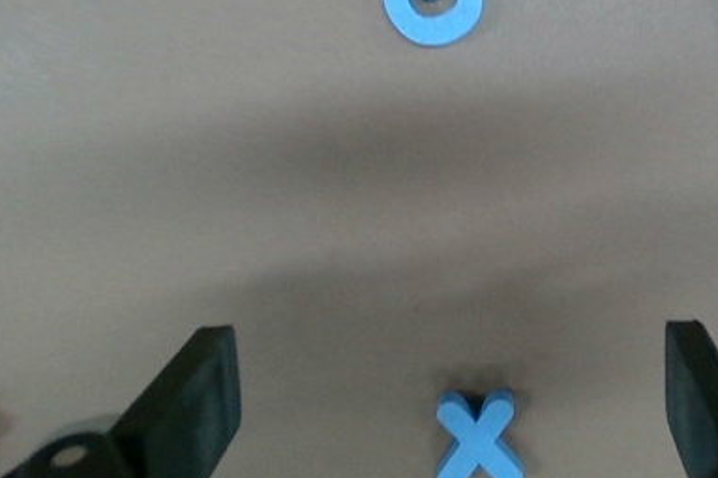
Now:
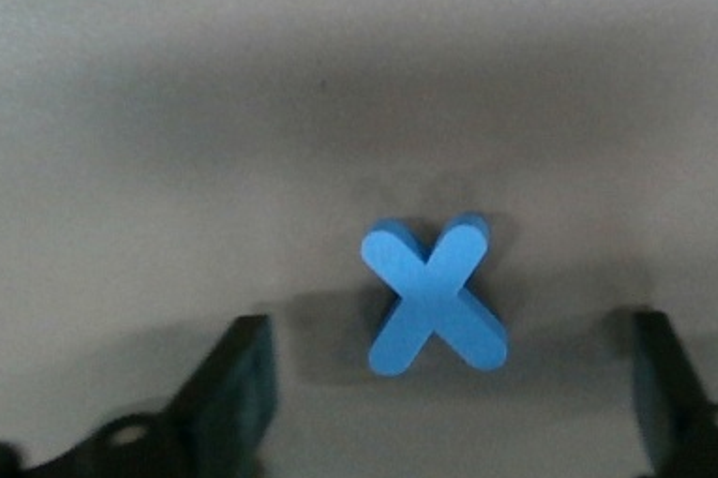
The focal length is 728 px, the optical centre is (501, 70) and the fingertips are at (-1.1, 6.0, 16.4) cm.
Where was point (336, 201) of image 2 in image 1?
[420, 380]
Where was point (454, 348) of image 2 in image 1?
[491, 474]
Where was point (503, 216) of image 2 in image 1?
[522, 392]
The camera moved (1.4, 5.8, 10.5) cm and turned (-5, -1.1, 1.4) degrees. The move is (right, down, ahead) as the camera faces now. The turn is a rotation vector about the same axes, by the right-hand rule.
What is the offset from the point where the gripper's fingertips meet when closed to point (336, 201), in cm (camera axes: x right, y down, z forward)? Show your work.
Match in image 1: (420, 380)
Lens distortion: small
Corrected for the turn = (420, 380) rotated by (5, 1.1, -1.4) degrees = (443, 309)
Disparity in y = 309 - 201 = 108 px
Pixels from centre = 309 - 70 = 239 px
Depth = (focal length * move down - pixels from centre * move ahead) / disparity = (728 * 5.8 - 239 * 10.5) / 108 = (4222.4 - 2509.5) / 108 = 1712.9 / 108 = 15.9 cm
Right of the camera = (x - centre x) * depth / focal length = (336 - 501) * 15.9 / 728 = -3.6 cm
Down from the camera = (y - centre y) * depth / focal length = (201 - 70) * 15.9 / 728 = 2.9 cm
From the fingertips = (right, down, depth) - fingertips = (-3.6, 2.9, 15.9) - (-1.1, 6.0, 16.4) = (-2.5, -3.1, -0.5) cm
Is that point where the fingertips would close? no
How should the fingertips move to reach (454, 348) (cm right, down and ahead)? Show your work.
Match in image 1: (491, 474)
Lens distortion: small
Corrected for the turn = (491, 474) rotated by (5, 1.1, -1.4) degrees = (514, 395)
Disparity in x = 514 - 454 = 60 px
Pixels from centre = 514 - 501 = 13 px
Depth = (focal length * move right - pixels from centre * move ahead) / disparity = (728 * 1.4 - 13 * 10.5) / 60 = (1019.2 - 136.5) / 60 = 882.7 / 60 = 14.7 cm
Right of the camera = (x - centre x) * depth / focal length = (454 - 501) * 14.7 / 728 = -0.9 cm
Down from the camera = (y - centre y) * depth / focal length = (348 - 70) * 14.7 / 728 = 5.6 cm
From the fingertips = (right, down, depth) - fingertips = (-0.9, 5.6, 14.7) - (-1.1, 6.0, 16.4) = (0.2, -0.4, -1.7) cm
Is that point where the fingertips would close? yes
